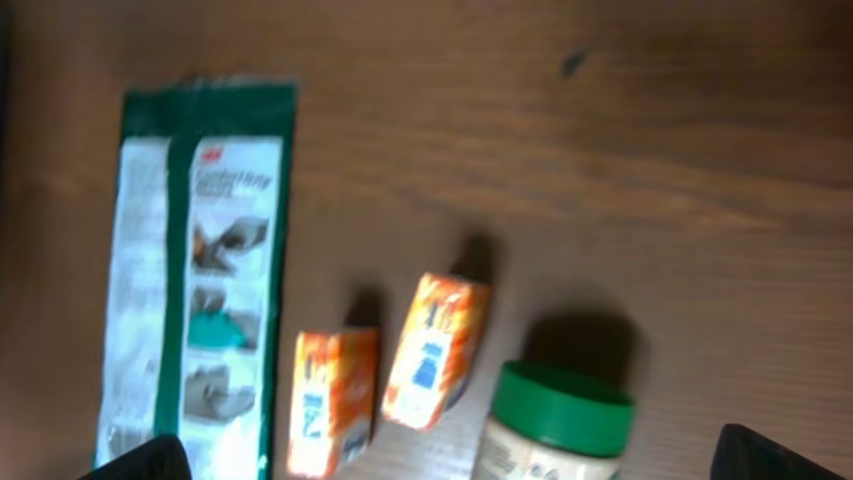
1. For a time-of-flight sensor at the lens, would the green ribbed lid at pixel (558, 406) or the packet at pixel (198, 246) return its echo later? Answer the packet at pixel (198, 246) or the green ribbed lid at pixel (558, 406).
The packet.
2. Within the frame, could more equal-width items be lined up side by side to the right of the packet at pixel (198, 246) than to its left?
Yes.
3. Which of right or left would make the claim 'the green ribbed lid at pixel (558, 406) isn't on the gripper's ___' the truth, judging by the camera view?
Left.
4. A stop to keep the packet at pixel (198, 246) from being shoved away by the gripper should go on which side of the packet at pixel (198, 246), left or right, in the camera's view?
Left.
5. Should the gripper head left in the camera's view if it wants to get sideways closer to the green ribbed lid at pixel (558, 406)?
No.
